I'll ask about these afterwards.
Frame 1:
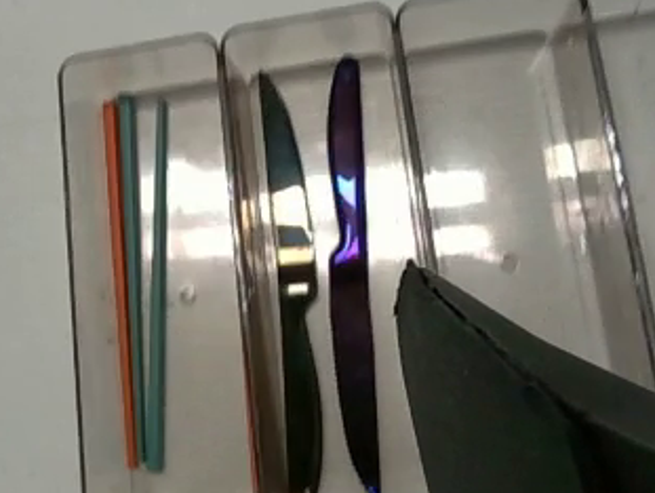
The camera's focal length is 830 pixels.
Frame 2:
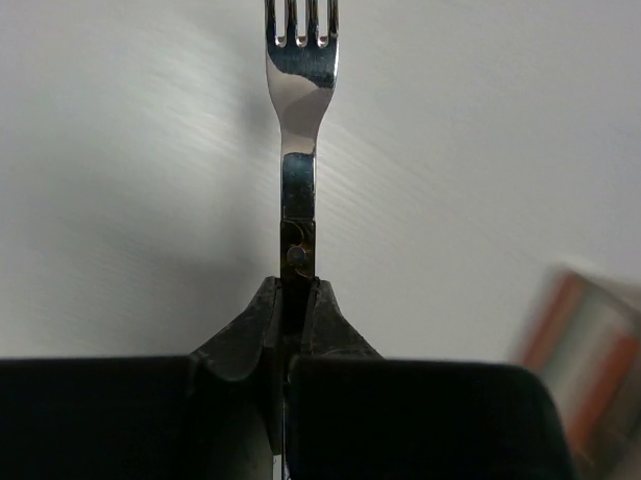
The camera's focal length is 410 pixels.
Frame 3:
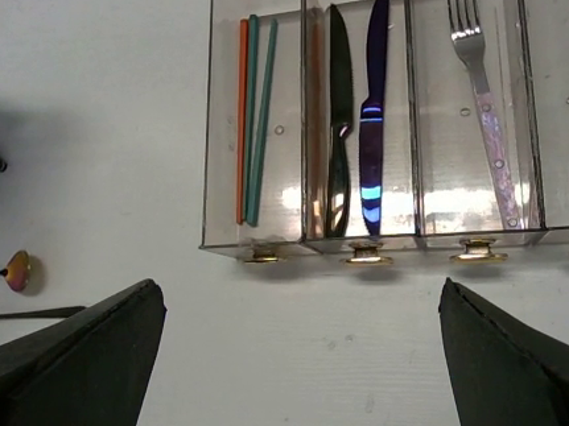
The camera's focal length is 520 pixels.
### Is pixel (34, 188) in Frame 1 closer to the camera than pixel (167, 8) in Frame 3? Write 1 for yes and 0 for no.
1

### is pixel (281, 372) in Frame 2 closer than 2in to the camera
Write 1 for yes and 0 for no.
0

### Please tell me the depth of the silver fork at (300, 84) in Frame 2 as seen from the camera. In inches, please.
5.0in.

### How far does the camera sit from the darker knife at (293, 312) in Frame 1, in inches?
16.1in.

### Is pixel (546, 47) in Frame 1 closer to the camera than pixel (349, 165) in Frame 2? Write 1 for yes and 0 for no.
0

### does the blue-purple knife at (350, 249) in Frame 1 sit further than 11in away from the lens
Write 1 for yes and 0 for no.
1

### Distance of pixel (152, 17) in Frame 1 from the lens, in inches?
17.2in.

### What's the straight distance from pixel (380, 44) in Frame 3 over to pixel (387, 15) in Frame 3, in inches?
1.1in.

